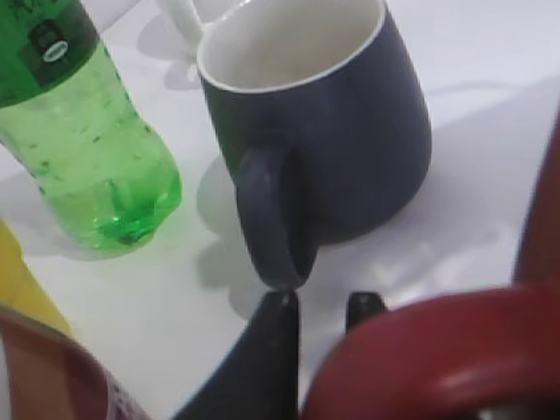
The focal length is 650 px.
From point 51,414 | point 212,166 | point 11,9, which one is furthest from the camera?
point 212,166

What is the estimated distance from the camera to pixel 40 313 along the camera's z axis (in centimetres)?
26.6

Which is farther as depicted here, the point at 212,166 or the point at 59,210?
the point at 212,166

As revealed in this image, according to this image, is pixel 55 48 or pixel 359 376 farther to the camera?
pixel 55 48

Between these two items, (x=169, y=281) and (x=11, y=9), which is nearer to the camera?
(x=11, y=9)

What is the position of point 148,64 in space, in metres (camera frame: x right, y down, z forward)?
(-0.090, -0.100, 0.447)

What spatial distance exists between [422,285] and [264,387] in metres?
0.177

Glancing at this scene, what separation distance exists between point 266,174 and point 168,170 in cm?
11.2

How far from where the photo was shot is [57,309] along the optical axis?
1.015ft

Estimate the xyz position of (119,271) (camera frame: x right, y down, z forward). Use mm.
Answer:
(-75, 29, 313)

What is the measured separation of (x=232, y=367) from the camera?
0.299 feet

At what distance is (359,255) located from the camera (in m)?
0.273

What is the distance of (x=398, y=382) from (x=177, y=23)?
0.338m

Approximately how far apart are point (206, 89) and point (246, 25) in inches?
1.77

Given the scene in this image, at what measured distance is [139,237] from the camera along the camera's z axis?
316 mm

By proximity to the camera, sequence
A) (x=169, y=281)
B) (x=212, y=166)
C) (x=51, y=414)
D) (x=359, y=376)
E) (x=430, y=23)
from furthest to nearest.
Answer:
(x=430, y=23), (x=212, y=166), (x=169, y=281), (x=51, y=414), (x=359, y=376)

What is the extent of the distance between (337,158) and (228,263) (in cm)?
8.1

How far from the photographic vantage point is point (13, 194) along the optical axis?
385 mm

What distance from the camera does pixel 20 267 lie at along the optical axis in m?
0.254

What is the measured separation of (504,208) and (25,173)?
0.905 ft

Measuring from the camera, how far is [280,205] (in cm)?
22.2

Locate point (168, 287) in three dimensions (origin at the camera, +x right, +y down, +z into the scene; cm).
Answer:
(-4.9, 3.4, 29.5)

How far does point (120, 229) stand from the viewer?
0.312 m
